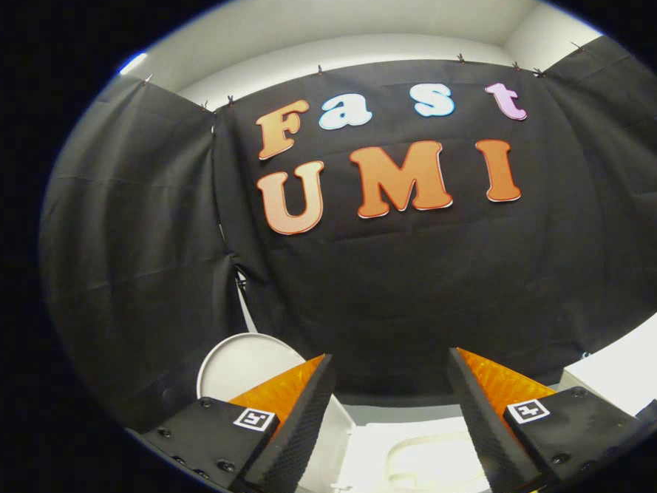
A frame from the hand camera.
Estimate the real-world distance between the spot at [559, 247] and the spot at [455, 86]. Roughly is fine. Say it as you would aloud.
one thousand fifty-five millimetres

Estimate the real-world distance between the spot at [342, 269] and the spot at [361, 361]. Roughly is fine. Say it as you would aloud.
five hundred fifty-five millimetres

Estimate the real-world distance between the spot at [357, 148] and the spot at [469, 240]. Roughly is fine. Say it as you would aloud.
six hundred forty-eight millimetres

From where this photo was taken, how far away is the spot at [342, 269]? Roughly is fine. Say it as you would aloud.
one thousand eighteen millimetres

